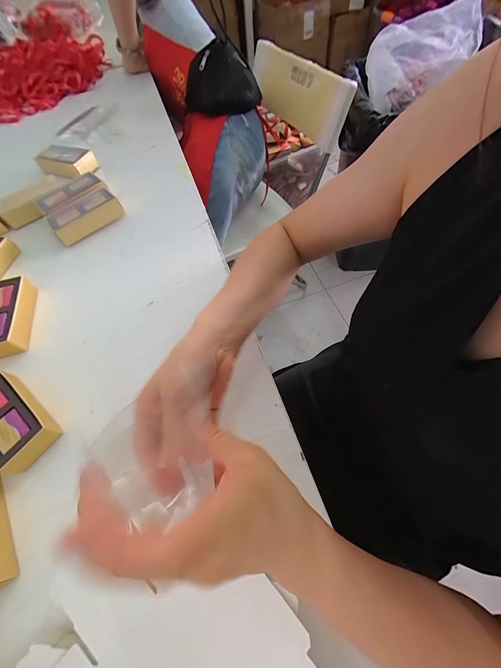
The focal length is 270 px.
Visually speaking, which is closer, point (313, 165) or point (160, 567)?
point (160, 567)

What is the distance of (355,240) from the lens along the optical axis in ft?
0.973

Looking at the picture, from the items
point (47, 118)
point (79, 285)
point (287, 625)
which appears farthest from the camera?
point (47, 118)

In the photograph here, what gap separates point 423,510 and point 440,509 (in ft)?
0.064

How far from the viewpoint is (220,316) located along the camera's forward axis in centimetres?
25.4

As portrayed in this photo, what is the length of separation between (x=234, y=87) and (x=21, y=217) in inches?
23.67

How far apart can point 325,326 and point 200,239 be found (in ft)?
2.706

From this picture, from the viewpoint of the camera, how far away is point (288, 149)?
3.669 ft

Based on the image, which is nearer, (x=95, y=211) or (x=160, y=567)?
(x=160, y=567)

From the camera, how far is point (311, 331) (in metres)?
1.156

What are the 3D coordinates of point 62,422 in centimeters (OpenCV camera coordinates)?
(-21.9, 10.4, 31.6)

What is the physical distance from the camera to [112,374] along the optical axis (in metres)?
0.346

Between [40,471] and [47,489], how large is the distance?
2.2 cm

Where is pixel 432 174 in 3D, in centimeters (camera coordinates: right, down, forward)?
(14.8, -12.9, 21.4)

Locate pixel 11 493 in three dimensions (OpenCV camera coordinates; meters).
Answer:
(-0.242, 0.162, 0.275)

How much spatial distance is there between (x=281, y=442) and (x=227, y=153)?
0.722m

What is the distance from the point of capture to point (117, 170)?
0.573m

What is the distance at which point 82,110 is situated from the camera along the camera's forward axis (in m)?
0.709

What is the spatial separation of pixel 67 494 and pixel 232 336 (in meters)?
0.236

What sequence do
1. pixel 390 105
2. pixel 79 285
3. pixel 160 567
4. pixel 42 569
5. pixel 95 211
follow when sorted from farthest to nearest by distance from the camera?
pixel 390 105
pixel 95 211
pixel 79 285
pixel 42 569
pixel 160 567

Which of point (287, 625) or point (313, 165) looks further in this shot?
point (313, 165)

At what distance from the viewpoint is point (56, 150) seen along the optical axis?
1.880 feet

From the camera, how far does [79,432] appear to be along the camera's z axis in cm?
31.2
